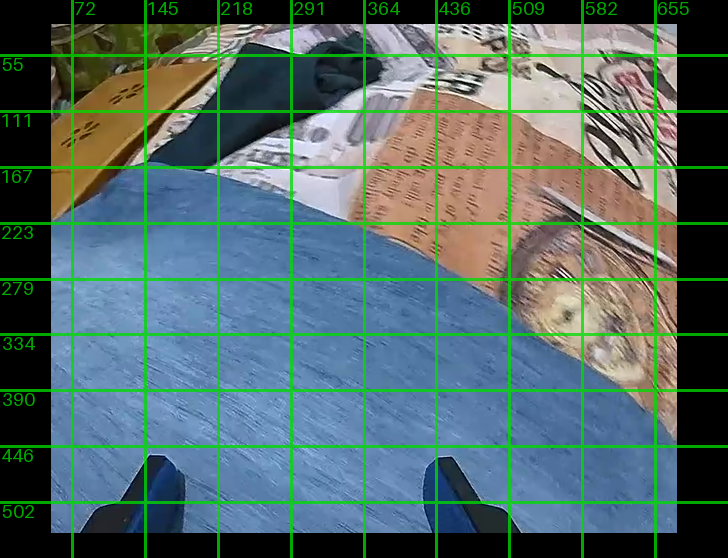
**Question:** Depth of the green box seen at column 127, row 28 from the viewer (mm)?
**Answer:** 1164 mm

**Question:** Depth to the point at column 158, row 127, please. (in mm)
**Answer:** 626 mm

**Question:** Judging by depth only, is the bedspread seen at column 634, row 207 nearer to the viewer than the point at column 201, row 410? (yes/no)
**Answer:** no

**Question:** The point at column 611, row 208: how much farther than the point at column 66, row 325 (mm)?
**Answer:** 110 mm

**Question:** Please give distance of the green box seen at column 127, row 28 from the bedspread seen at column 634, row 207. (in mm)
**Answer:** 1536 mm

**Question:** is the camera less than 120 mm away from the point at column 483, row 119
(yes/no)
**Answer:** no

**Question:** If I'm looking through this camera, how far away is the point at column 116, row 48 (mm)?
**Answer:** 1235 mm

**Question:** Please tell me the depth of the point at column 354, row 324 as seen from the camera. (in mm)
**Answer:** 161 mm

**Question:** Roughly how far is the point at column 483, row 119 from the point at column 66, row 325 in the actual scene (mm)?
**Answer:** 279 mm

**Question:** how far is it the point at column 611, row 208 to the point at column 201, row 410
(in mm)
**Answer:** 277 mm

